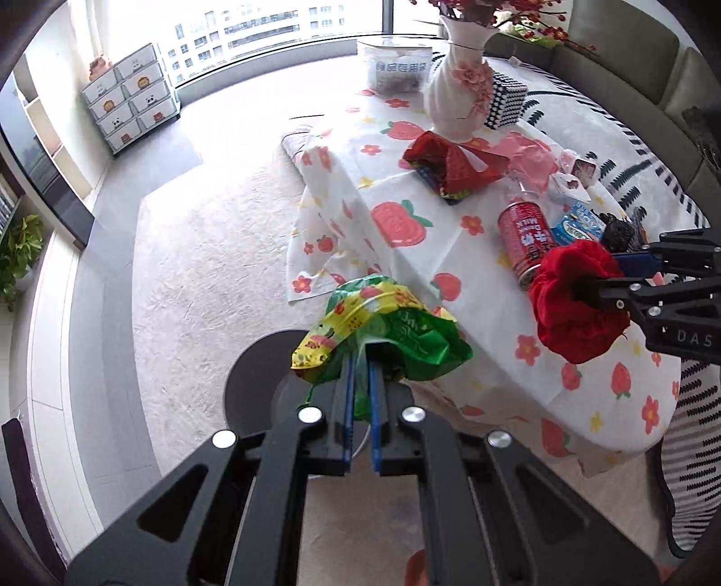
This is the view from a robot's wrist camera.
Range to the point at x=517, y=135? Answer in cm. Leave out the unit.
36.6
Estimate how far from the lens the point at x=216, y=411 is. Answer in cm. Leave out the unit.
59.7
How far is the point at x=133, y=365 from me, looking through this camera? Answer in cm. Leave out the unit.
64.7
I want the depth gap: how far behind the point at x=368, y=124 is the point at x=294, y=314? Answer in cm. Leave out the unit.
25.6
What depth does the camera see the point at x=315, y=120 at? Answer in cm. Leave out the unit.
102.5
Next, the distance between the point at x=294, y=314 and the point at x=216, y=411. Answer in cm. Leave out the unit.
34.2
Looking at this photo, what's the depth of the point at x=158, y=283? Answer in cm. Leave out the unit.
78.1
